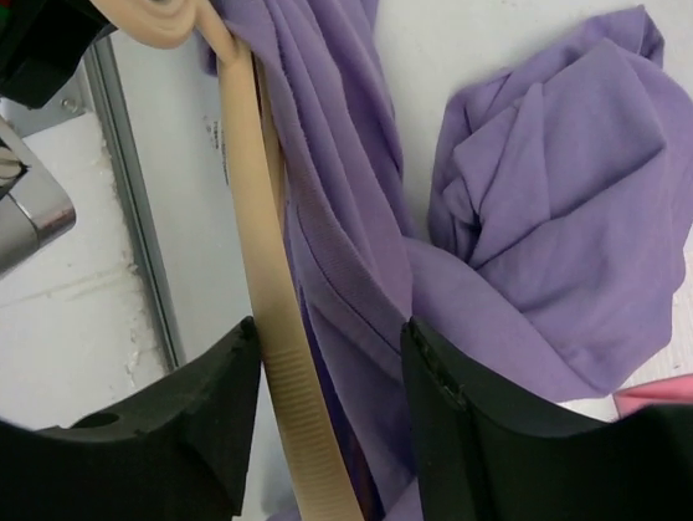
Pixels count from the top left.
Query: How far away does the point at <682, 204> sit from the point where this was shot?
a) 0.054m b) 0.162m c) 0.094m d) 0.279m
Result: d) 0.279m
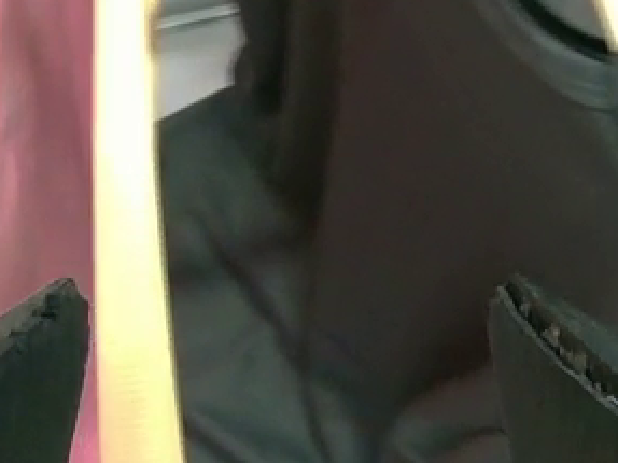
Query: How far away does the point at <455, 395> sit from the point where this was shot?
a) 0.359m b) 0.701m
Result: a) 0.359m
